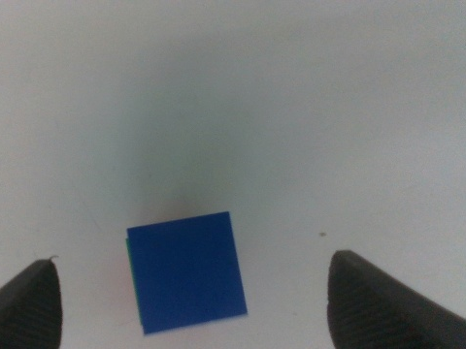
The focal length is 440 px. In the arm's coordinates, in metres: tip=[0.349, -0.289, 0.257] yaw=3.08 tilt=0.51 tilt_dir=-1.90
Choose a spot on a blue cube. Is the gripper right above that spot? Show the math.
Blue cube: pixel (182, 250)
Spot straight below the gripper: (158, 260)
Error right in the picture ≈ 0.012 m
Error up in the picture ≈ 0.005 m
Picture right, in the arm's axes = (cos(yaw), sin(yaw)) = (cos(3.08), sin(3.08)) = (-0.998, 0.062)
Picture up, in the arm's axes = (-sin(yaw), cos(yaw)) = (-0.062, -0.998)
Move = error right × picture right + error up × picture up = 0.012 × (-0.998, 0.062) + 0.005 × (-0.062, -0.998) = (-0.012, -0.004) m
New position = tip + move = (0.349, -0.289) + (-0.012, -0.004) = (0.337, -0.293) m
Length of the move = √((-0.012)² + (-0.004)²) = 0.013 m
Lined up (within 0.02 m)? 0.013 < 0.02, so yes
